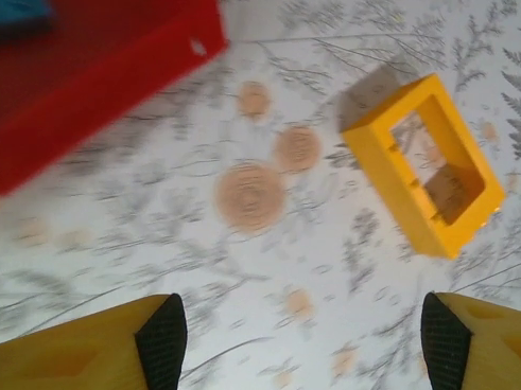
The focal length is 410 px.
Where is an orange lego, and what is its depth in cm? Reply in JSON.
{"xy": [436, 232], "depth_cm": 24.3}
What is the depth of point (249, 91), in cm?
23.9
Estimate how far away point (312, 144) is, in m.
0.251
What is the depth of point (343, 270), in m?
0.251
